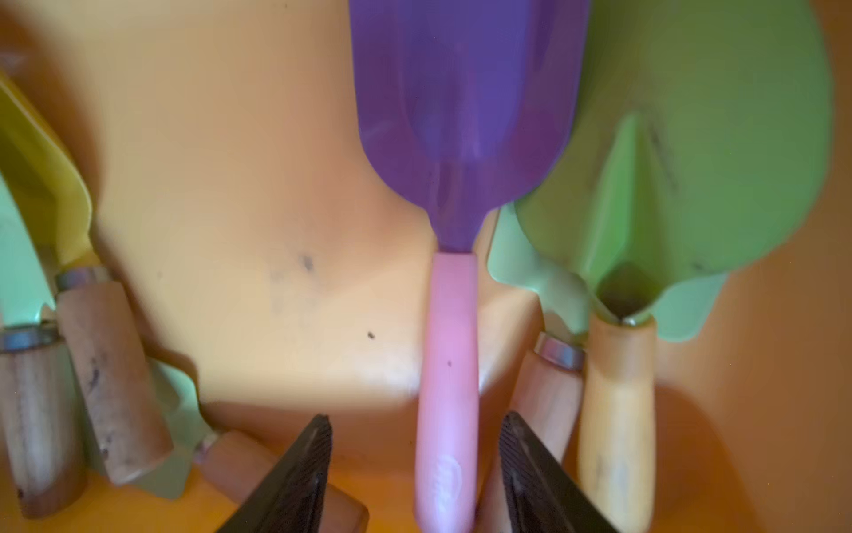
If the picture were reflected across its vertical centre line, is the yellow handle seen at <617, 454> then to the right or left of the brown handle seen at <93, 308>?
left

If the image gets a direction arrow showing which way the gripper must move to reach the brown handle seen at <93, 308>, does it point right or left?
left

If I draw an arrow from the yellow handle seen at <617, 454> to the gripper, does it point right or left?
left

